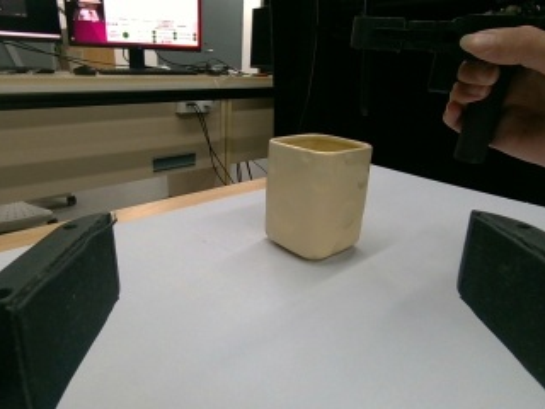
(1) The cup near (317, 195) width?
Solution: approximately 9.8 centimetres
